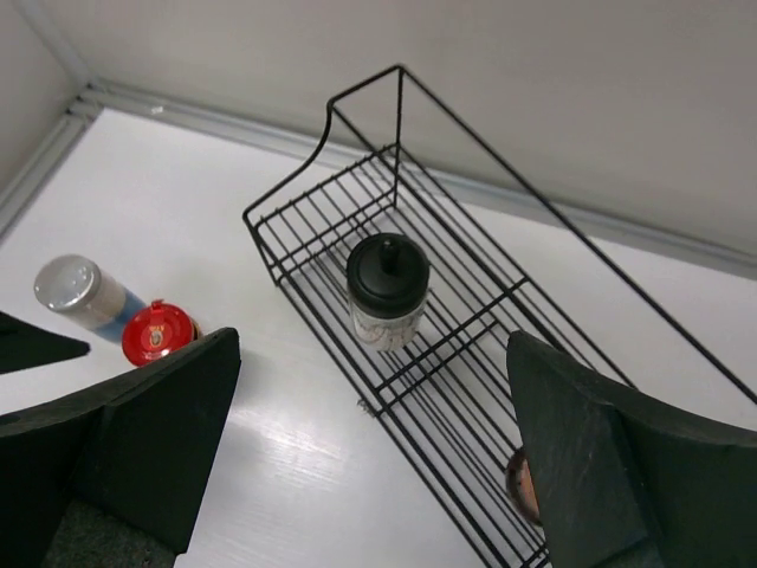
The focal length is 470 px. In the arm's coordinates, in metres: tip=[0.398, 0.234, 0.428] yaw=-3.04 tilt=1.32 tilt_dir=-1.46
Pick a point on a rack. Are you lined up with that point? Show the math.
Rack: pixel (473, 346)
Going straight down, the gripper lands at: (388, 458)
Gap right in the image ≈ 0.104 m
Gap up in the image ≈ 0.131 m
Image right, in the arm's axes = (cos(yaw), sin(yaw)) = (cos(-3.04), sin(-3.04)) = (-0.995, -0.101)
Image up, in the arm's axes = (-sin(yaw), cos(yaw)) = (0.101, -0.995)
Move = gap right * image right + gap up * image up = 0.104 * (-0.995, -0.101) + 0.131 * (0.101, -0.995) = (-0.090, -0.141) m
Target = tip + move = (0.398, 0.234) + (-0.090, -0.141) = (0.308, 0.093) m
Distance to move = sqrt((-0.090)^2 + (-0.141)^2) = 0.167 m
Lined up (within 0.02 m)? 0.167 >= 0.02, so no
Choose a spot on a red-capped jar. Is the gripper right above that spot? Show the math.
Red-capped jar: pixel (157, 335)
Going straight down, the gripper lands at: (388, 458)
Gap right in the image ≈ -0.218 m
Gap up in the image ≈ 0.095 m
Image right, in the arm's axes = (cos(yaw), sin(yaw)) = (cos(-3.04), sin(-3.04)) = (-0.995, -0.101)
Image up, in the arm's axes = (-sin(yaw), cos(yaw)) = (0.101, -0.995)
Move = gap right * image right + gap up * image up = -0.218 * (-0.995, -0.101) + 0.095 * (0.101, -0.995) = (0.227, -0.073) m
Target = tip + move = (0.398, 0.234) + (0.227, -0.073) = (0.625, 0.161) m
Distance to move = sqrt(0.227^2 + (-0.073)^2) = 0.238 m
Lined up (within 0.02 m)? 0.238 >= 0.02, so no
